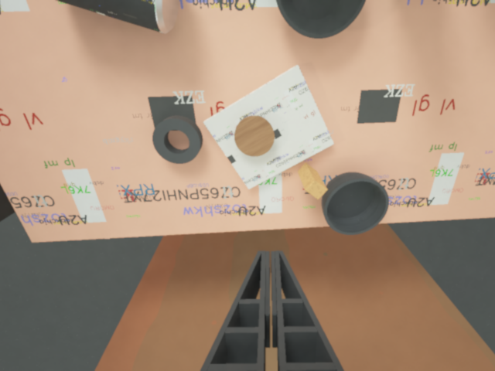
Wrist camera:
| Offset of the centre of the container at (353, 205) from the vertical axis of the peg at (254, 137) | 18 cm |
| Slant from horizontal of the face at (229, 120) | 0 degrees |
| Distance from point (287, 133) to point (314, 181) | 8 cm |
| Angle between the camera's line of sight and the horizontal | 64 degrees |
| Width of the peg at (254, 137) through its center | 5 cm |
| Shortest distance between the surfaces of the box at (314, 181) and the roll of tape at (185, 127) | 14 cm |
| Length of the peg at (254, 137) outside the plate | 1 cm |
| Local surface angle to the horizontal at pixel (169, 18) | 90 degrees |
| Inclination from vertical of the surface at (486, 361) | 0 degrees |
